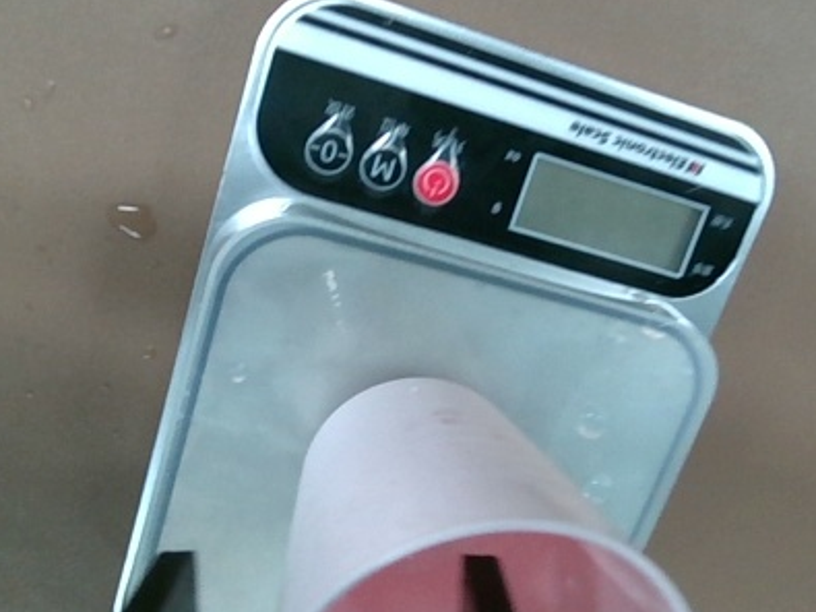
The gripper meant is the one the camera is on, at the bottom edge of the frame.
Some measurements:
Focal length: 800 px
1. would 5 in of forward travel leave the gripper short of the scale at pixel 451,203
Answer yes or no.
No.
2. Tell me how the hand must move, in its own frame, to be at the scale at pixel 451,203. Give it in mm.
Move 30 mm right, 82 mm up and 56 mm forward.
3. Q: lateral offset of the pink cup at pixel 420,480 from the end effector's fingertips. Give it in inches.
It comes to 0.7 in right.
